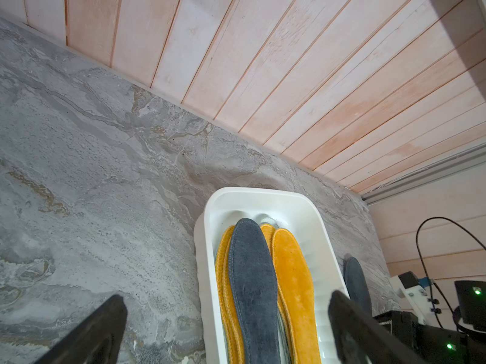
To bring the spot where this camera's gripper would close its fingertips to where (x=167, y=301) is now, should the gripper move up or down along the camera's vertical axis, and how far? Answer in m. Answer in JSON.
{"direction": "down", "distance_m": 0.086}

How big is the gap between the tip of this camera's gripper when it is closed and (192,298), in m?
0.20

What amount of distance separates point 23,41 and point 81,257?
0.960 ft

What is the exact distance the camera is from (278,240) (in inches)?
13.67

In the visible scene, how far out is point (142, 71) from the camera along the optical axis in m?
0.36

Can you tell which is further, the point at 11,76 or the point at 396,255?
the point at 396,255

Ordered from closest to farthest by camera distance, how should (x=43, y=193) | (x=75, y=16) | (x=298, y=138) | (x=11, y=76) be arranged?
(x=43, y=193), (x=11, y=76), (x=75, y=16), (x=298, y=138)

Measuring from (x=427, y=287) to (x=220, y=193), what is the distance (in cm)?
43.6

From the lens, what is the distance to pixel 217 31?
1.067 ft

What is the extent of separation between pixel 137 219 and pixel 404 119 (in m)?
0.58

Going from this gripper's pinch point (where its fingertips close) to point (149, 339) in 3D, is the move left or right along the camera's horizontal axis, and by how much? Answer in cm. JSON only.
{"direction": "left", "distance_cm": 9.7}

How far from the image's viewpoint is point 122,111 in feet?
1.01

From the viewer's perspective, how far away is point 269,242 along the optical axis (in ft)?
1.12

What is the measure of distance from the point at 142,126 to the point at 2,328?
0.860 feet

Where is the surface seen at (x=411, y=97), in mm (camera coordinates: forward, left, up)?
(450, -344, 162)

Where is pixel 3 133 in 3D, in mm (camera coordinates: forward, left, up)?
(209, 268, 51)

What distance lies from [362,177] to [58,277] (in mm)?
743

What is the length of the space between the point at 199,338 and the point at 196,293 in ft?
0.16

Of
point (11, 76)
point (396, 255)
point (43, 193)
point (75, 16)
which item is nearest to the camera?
point (43, 193)

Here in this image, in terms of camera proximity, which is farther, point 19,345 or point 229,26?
point 229,26

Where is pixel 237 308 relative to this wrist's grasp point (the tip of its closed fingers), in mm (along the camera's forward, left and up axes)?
(141, 1, -85)

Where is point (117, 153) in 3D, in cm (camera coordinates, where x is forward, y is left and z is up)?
(27.7, 17.8, 3.8)

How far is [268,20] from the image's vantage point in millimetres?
321

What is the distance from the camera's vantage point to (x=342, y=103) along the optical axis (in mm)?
450

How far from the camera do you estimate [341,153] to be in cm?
57.5

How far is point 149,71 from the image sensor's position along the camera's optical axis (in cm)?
36.2

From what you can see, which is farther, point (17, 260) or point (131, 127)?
point (131, 127)
